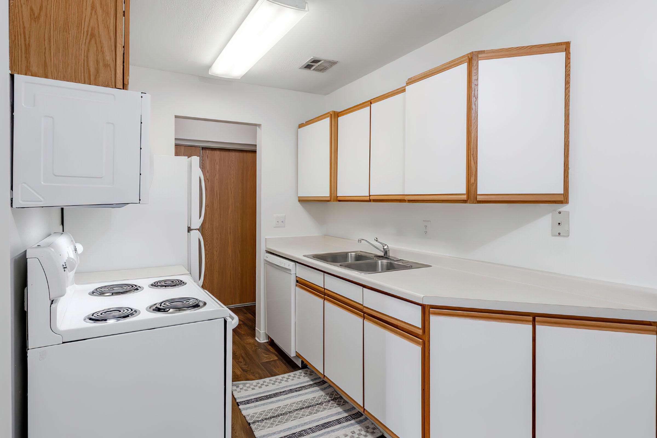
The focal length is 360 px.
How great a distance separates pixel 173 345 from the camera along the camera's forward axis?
1466 millimetres

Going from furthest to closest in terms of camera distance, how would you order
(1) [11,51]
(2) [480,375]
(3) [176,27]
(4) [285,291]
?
(4) [285,291] → (3) [176,27] → (2) [480,375] → (1) [11,51]

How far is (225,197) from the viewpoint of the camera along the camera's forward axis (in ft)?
14.4

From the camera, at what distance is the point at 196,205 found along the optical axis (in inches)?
104

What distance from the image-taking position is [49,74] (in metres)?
1.21

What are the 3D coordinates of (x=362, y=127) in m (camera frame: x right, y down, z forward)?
(0.26, -0.70, 2.76)

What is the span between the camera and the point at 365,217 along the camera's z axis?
326 centimetres

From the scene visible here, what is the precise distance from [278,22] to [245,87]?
4.53 ft

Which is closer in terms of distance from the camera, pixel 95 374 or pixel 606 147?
pixel 95 374

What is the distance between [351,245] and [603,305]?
2.04 m

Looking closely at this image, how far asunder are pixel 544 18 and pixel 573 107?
503 millimetres

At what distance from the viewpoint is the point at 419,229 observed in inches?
105

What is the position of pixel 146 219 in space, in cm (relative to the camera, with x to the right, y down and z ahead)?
(-124, 1, 248)

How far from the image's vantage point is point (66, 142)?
4.04 ft

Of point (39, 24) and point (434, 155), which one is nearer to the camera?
point (39, 24)

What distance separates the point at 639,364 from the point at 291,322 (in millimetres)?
2161

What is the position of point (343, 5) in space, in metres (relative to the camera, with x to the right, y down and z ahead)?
(0.09, -1.20, 2.05)

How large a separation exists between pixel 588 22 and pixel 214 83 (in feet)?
9.00

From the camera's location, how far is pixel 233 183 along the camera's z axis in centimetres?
443

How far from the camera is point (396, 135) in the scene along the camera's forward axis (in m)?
2.42

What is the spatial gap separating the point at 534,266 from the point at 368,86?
2017 mm

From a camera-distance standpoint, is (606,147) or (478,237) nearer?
(606,147)

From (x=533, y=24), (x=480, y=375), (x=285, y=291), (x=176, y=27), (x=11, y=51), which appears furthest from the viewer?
(x=285, y=291)
